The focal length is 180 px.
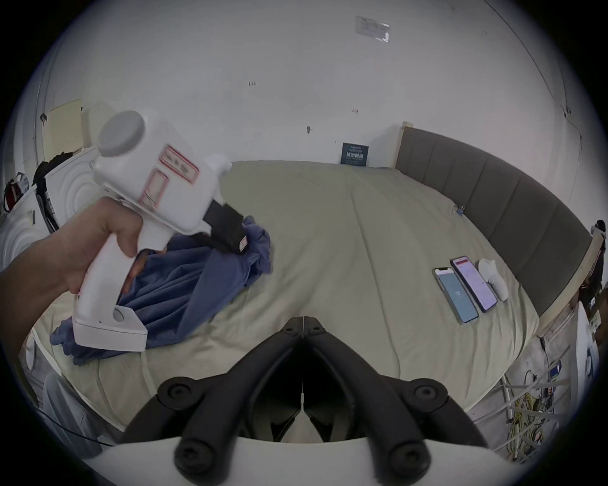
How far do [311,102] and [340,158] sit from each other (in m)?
0.394

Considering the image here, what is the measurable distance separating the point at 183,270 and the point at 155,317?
0.328 feet

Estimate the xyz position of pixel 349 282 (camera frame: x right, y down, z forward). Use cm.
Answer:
(8.0, 6.9, 30.6)

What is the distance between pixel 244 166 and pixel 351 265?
752mm

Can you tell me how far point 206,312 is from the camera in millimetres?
221

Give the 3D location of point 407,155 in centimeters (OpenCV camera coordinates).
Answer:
(59.5, -51.0, 85.1)

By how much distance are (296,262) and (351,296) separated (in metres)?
0.119

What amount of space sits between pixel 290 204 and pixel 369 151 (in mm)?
855

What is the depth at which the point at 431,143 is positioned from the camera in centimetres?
64.8

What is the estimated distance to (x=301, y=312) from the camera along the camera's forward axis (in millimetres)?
257

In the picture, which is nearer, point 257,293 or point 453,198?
point 257,293

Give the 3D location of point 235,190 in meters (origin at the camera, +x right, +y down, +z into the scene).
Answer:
(-0.233, -0.179, 0.566)

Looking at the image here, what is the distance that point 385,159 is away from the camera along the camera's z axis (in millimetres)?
1064

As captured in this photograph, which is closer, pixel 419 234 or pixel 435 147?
pixel 419 234

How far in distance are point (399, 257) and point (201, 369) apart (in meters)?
0.415

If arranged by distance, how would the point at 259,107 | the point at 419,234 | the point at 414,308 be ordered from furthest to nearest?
1. the point at 259,107
2. the point at 419,234
3. the point at 414,308

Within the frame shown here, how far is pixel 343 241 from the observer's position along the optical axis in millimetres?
390

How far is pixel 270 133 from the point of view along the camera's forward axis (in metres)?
0.919

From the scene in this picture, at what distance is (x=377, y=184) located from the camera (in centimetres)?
68.8

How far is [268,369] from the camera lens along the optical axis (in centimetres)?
6.1

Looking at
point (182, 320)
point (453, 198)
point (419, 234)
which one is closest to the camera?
point (182, 320)

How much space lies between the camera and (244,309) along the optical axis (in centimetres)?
25.0

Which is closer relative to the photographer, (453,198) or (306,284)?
(306,284)
